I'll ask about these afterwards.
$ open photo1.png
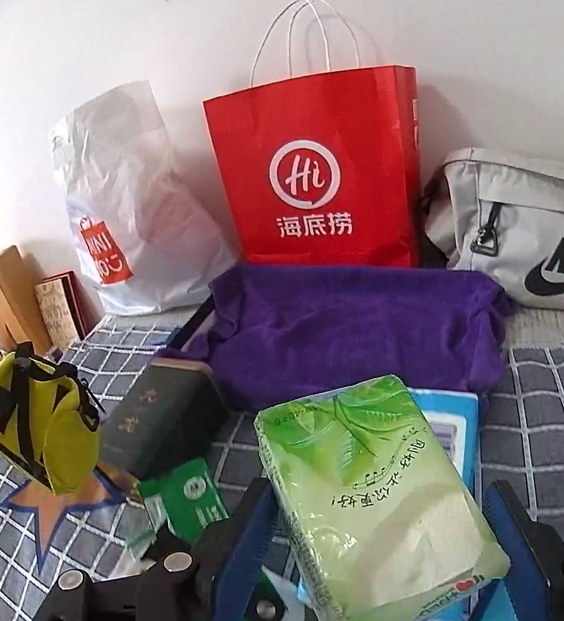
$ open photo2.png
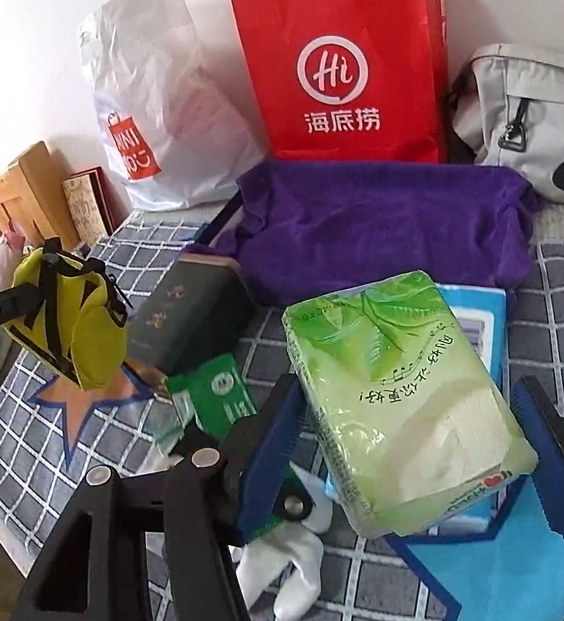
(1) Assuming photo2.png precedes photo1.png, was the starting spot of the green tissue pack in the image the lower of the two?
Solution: no
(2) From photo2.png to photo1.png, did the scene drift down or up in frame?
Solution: down
